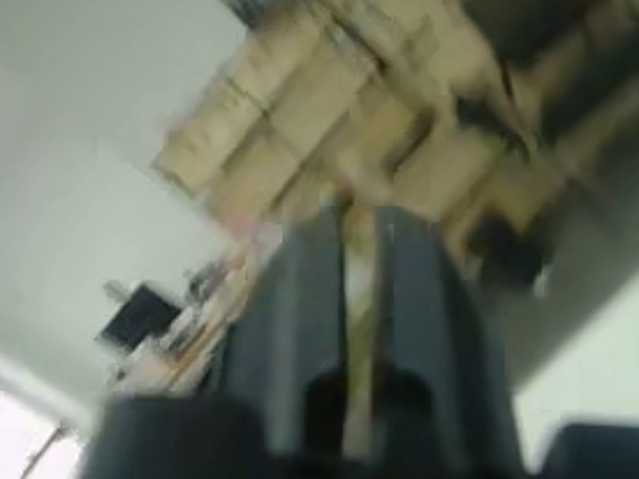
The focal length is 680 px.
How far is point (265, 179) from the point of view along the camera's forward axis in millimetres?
2952

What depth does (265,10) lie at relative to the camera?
8.539 ft

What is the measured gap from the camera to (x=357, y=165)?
288.2 centimetres

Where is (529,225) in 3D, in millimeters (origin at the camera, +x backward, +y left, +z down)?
(-2672, -828, -55)

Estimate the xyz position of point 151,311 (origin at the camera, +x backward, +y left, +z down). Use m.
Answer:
(-4.143, 1.008, 0.435)

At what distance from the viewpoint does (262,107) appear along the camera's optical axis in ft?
9.28

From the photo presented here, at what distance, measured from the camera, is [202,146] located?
2920 mm

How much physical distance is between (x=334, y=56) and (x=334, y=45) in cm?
4.3

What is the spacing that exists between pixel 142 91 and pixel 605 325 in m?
3.04

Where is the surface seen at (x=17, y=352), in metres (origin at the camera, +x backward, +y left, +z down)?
(-5.622, 2.447, 0.927)

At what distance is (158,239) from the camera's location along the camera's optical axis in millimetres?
5204

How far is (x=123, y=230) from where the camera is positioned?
5197 mm

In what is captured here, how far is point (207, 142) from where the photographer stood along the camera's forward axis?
291.3 centimetres

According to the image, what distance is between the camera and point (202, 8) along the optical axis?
3.18 meters
